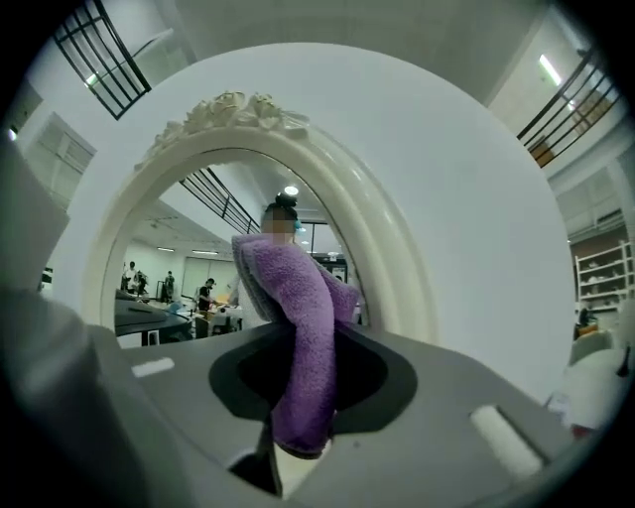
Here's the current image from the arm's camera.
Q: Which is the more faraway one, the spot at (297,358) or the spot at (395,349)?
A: The spot at (297,358).
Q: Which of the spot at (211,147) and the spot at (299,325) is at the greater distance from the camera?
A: The spot at (211,147).
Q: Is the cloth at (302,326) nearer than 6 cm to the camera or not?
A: No.
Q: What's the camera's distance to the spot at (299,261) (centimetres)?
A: Approximately 10.9 cm.
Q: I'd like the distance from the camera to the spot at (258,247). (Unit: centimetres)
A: Approximately 11.0 cm.
